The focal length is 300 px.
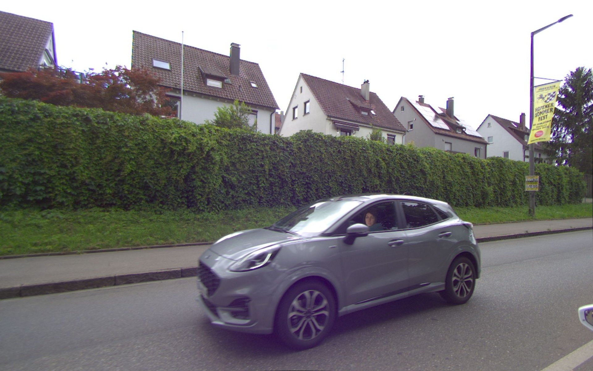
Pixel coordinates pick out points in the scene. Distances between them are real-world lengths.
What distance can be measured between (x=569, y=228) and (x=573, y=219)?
13.2ft

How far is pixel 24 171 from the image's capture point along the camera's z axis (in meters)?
8.26

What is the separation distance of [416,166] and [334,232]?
13.3 meters

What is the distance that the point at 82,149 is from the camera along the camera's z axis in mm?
8959

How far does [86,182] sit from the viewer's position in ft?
29.5

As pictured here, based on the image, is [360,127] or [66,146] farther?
[360,127]

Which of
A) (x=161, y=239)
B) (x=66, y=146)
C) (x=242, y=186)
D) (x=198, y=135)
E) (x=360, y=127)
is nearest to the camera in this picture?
(x=161, y=239)

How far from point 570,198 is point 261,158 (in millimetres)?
28989

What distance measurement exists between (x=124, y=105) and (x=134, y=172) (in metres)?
4.30

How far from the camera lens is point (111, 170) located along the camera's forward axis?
9.29m

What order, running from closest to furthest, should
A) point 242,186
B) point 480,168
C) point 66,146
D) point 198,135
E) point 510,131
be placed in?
point 66,146 → point 198,135 → point 242,186 → point 480,168 → point 510,131

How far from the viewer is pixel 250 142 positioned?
1144cm

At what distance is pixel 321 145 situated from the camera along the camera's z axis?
13.1 metres

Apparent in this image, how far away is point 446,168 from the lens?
17.3 metres

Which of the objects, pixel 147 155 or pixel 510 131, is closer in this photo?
pixel 147 155

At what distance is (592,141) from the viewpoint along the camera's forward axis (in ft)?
108

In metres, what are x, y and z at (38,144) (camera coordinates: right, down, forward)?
(-7.28, -1.17, 8.51)

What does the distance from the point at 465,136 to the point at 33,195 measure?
132 ft

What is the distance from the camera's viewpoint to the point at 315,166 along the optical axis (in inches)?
505

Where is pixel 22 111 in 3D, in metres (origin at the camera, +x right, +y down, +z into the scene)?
(-7.59, -2.02, 8.36)

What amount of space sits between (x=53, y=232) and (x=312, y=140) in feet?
29.7

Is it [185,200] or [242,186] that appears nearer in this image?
[185,200]

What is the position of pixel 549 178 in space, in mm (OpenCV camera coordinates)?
(19189, -676, 23280)
